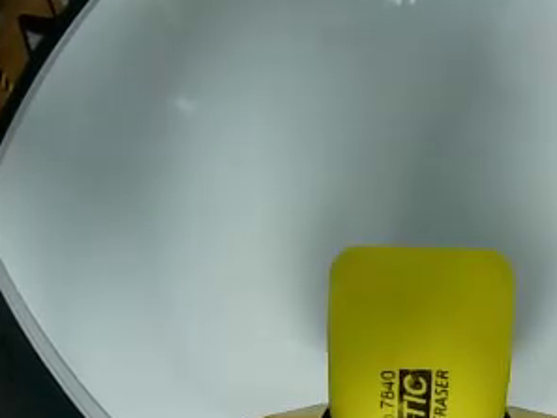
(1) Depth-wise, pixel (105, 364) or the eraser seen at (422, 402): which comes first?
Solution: the eraser seen at (422, 402)
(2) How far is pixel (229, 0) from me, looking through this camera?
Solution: 20.8 cm
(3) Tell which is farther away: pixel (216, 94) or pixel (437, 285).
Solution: pixel (216, 94)
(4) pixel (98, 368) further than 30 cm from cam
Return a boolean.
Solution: false
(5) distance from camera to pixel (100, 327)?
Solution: 19.9 cm
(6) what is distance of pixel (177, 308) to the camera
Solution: 18.3 cm
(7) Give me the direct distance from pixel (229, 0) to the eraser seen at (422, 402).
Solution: 21.8 cm
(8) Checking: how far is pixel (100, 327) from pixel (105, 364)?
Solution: 2.0 cm
